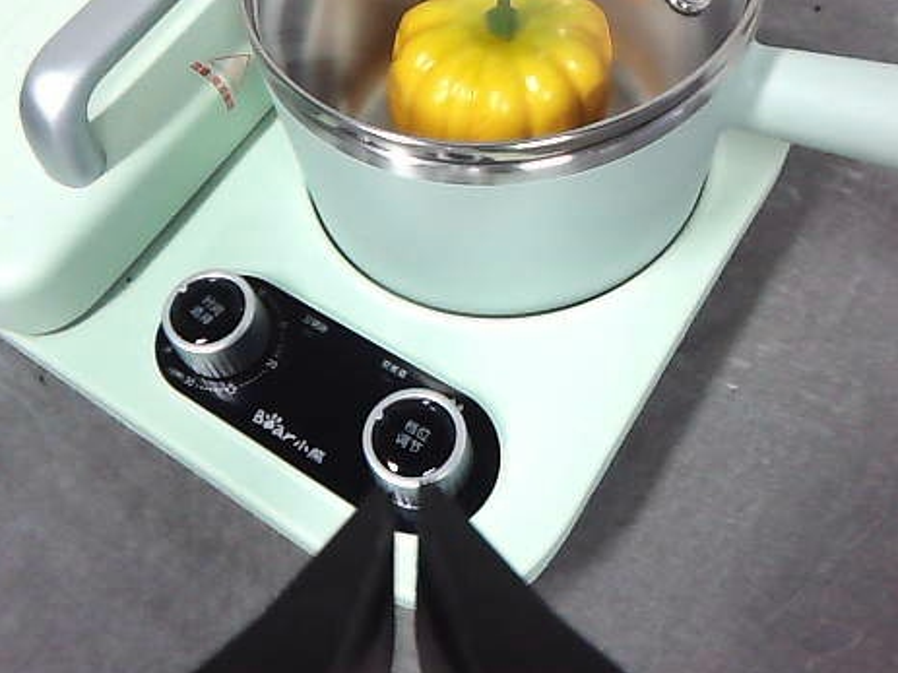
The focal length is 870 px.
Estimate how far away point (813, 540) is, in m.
0.310
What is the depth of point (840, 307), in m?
0.351
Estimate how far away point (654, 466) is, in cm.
32.9
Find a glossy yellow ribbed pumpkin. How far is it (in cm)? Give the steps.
Location: (505, 57)
Edges: (394, 53), (611, 53)
Span in the image = 611 - 394 = 217 px
Physical span ≈ 7.4 cm
Depth = focal length · physical span / span in the image = 870 · 7.4 / 217 = 29.7 cm
